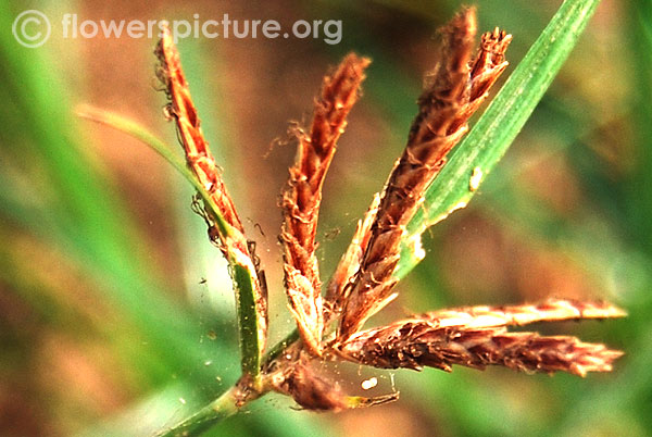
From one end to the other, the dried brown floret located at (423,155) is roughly 1.7 cm.
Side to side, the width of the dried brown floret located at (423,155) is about 0.2 cm.
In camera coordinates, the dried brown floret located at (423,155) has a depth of 5.2 cm.
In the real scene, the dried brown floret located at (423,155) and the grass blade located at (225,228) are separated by 1.1 cm, point to point.
